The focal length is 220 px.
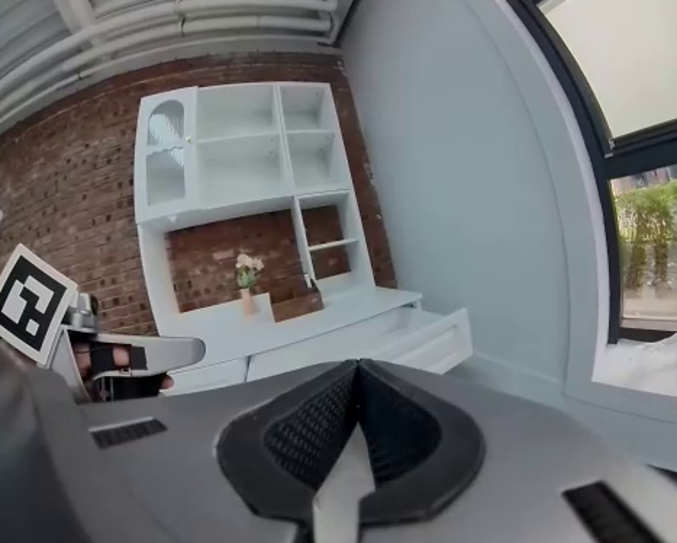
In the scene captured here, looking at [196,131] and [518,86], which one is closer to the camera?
[518,86]

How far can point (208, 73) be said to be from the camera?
1060 mm

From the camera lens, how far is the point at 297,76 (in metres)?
1.252

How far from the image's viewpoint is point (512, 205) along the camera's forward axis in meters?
0.600

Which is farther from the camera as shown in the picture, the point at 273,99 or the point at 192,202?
the point at 273,99

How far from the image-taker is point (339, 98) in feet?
4.430

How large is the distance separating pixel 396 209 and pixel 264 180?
792mm

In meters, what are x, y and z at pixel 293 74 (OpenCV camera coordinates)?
(-0.362, -1.424, 1.240)

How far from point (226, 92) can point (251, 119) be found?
228mm

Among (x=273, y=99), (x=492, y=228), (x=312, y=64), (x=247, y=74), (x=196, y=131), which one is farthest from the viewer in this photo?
(x=312, y=64)

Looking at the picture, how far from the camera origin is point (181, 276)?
1.083 meters

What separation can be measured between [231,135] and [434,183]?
98.5cm

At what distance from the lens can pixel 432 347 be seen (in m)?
0.502

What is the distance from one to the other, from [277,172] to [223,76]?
35.40 inches

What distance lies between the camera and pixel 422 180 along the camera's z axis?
99.3 centimetres

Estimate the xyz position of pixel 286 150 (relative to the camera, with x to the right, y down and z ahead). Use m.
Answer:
(-0.257, -0.568, 0.939)

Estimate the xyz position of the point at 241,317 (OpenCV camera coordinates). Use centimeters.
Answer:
(-48.2, 23.0, 104.9)

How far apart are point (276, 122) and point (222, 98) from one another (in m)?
0.345

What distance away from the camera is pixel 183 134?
2.551 ft

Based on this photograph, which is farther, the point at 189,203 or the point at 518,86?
the point at 189,203

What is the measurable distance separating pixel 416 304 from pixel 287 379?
0.726 meters

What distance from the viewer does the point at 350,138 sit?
1369 millimetres

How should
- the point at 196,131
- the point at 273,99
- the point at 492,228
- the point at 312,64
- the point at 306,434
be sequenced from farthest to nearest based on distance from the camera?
the point at 312,64 > the point at 273,99 > the point at 196,131 > the point at 492,228 > the point at 306,434
